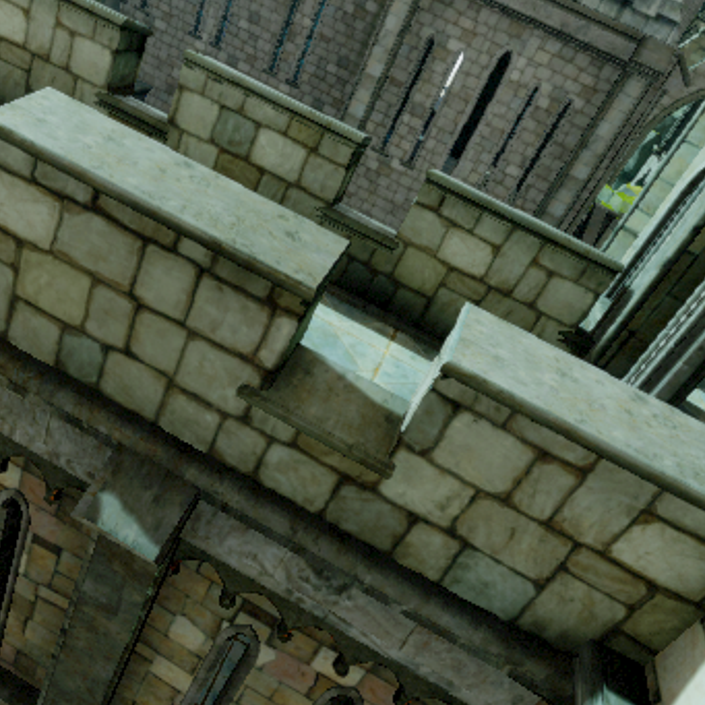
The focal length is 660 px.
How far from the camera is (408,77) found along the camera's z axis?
1996 centimetres

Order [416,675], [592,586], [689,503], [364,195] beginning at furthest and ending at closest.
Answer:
[364,195], [416,675], [592,586], [689,503]

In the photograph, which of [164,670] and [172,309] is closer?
[172,309]

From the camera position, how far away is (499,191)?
2075cm

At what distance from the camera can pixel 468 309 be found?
13.1ft

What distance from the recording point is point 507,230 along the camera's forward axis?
6.64m

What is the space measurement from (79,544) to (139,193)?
329 centimetres

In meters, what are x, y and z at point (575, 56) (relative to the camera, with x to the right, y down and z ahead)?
(6.01, -8.09, 18.80)

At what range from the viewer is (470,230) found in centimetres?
673

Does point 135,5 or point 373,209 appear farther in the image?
point 135,5

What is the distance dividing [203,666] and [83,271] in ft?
12.0

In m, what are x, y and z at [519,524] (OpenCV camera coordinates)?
(0.95, 1.00, 3.95)

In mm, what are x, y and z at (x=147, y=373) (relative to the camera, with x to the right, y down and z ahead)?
(-1332, 135, 4158)

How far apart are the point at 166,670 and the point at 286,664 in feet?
4.21

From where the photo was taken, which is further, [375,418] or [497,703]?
[497,703]

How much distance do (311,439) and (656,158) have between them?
4155 centimetres

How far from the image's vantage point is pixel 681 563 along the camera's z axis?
12.5 feet

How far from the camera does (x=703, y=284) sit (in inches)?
236

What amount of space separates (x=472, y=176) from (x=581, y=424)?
59.9ft

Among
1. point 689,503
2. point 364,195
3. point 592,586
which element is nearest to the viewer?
point 689,503

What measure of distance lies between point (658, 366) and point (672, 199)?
9.70ft

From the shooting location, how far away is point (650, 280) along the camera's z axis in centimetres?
631

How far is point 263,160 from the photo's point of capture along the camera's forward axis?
22.6 ft
